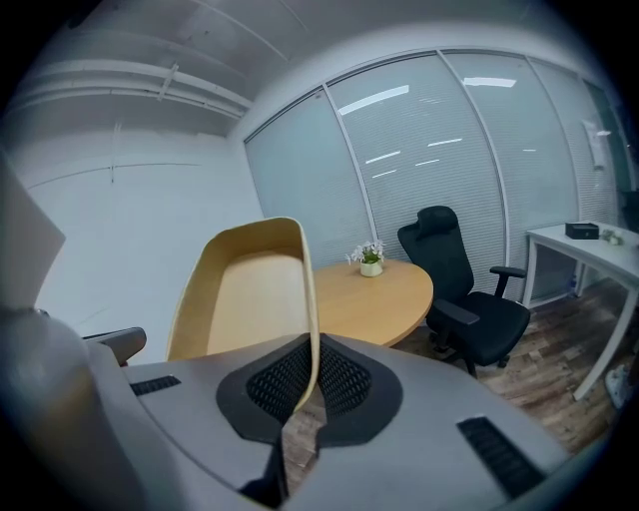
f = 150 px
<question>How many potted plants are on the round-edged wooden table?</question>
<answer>There is one potted plant on the wooden table.</answer>
<question>Please tell me the depth of the container at pixel (246, 290) as seen from the camera.</question>
<answer>about 14.2 cm</answer>
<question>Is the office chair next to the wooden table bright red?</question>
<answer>No, it's black.</answer>
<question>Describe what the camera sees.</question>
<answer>This is a wide, fisheye view of an office room with a wooden floor, a white wall and frosted glass panels. A tan tray is tilted up between the dark gripper jaws, in front of a rounded wooden table with a potted plant on it. A black office chair stands beside the table, and a white desk is on the right.</answer>
